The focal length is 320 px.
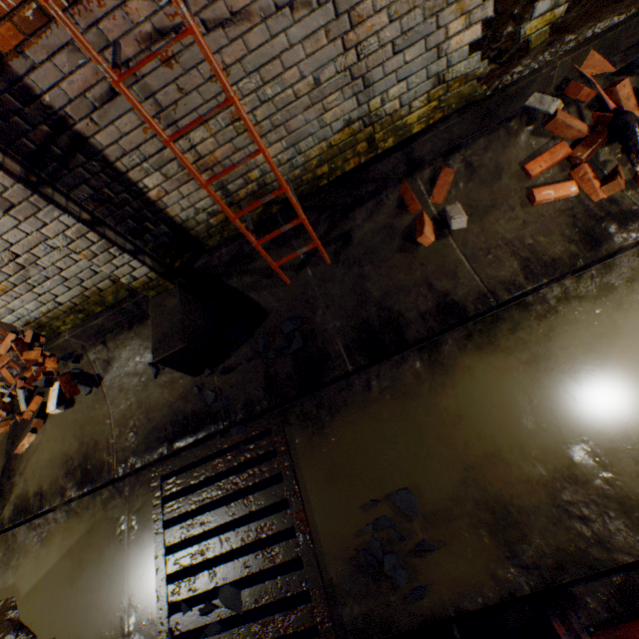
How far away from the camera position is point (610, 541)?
1.85m

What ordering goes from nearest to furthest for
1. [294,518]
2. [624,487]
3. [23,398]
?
[624,487], [294,518], [23,398]

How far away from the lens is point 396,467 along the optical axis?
2383 mm

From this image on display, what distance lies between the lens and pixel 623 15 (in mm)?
2436

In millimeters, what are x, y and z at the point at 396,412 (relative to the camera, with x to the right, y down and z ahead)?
(615, 742, 2539)

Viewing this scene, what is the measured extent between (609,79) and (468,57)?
4.17 ft

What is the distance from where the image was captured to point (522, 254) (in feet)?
8.39

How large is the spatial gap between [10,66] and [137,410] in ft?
9.07

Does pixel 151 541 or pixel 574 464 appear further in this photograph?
pixel 151 541

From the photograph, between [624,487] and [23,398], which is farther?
[23,398]

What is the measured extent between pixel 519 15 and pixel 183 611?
5.00 meters

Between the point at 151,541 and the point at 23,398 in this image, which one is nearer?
the point at 151,541

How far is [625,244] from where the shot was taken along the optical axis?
2344 mm

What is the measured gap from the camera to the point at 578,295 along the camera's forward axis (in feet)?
7.97

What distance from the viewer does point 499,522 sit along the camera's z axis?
2.05 m

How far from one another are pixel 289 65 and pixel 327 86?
1.00ft

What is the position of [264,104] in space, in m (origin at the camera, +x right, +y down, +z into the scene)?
(-0.38, -1.46, 2.17)

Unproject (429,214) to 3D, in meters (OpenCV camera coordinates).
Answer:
(0.98, -0.93, 2.83)

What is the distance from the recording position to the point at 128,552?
2.85m

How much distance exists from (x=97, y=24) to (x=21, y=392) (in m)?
4.10

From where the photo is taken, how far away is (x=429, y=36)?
2150 mm

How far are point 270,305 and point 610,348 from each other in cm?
266

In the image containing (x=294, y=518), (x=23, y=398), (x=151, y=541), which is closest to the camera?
(x=294, y=518)
